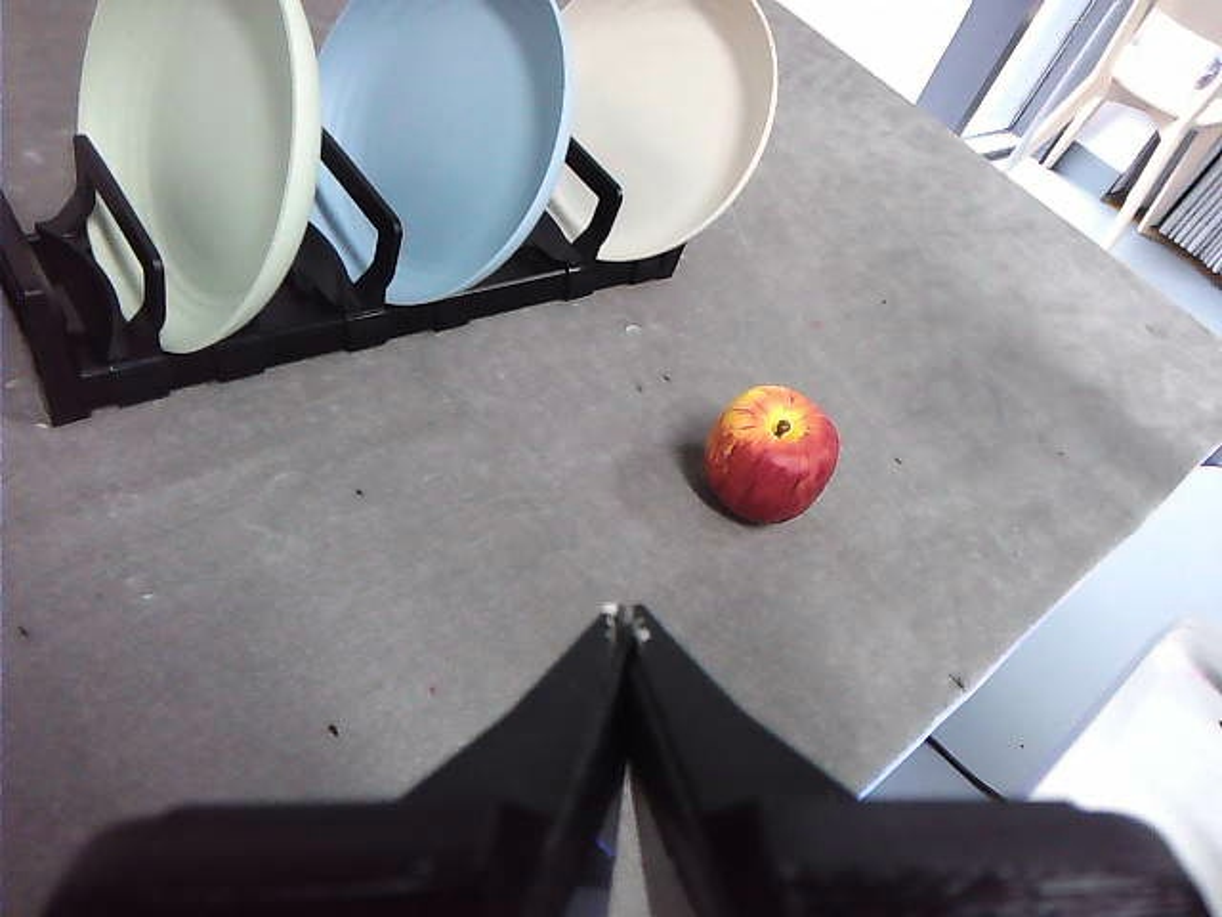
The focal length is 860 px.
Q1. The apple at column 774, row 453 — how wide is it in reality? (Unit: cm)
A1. 6.9 cm

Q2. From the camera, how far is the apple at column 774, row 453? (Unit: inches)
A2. 18.0 in

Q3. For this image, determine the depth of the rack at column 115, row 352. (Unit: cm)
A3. 41.1 cm

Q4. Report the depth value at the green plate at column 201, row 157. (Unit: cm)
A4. 42.8 cm

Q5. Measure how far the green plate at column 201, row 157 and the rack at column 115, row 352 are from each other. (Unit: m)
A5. 0.104 m

